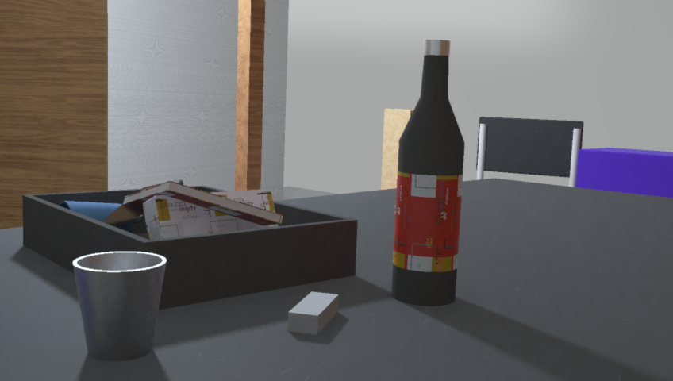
the block at pixel x=313, y=313 distance from lens: 69.4 centimeters
the bottle at pixel x=428, y=191 depth estimate: 78.7 centimeters
deeper of the cup at pixel x=119, y=302 and the spot at x=648, y=186: the spot at x=648, y=186
the spot at x=455, y=168 depth (from camera): 79.2 centimeters
measured depth of the spot at x=377, y=322: 73.5 centimeters
the spot at x=319, y=207 observed depth: 152.5 centimeters
